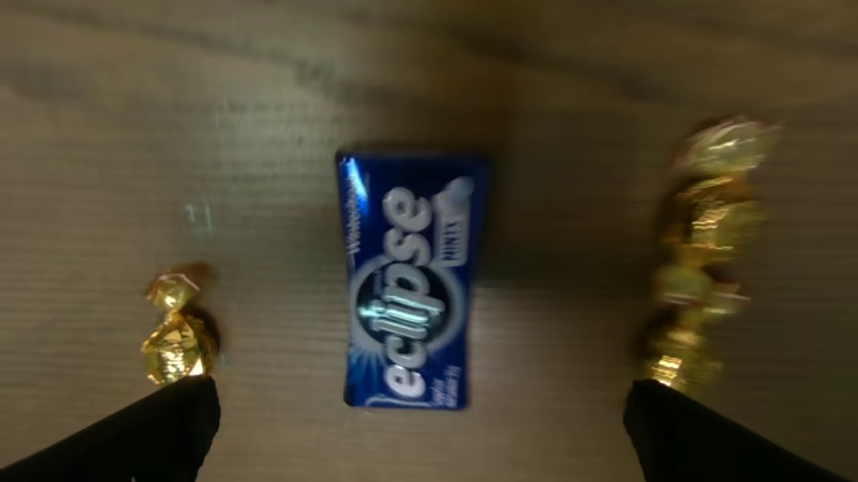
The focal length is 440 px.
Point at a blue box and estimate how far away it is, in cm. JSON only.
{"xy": [412, 193], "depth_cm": 10.6}
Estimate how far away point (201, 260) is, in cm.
14.0
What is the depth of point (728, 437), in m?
0.069
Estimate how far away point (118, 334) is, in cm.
14.9
